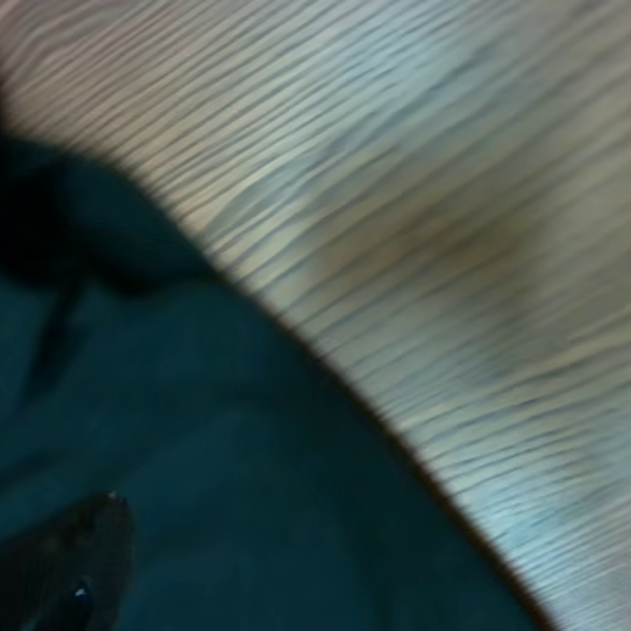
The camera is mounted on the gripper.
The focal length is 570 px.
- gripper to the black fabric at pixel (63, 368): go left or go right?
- left
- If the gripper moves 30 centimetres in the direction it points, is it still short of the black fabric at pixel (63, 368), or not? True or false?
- false
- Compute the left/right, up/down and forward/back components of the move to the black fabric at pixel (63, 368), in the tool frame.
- 15.1 centimetres to the left, 5.7 centimetres down, 14.8 centimetres forward
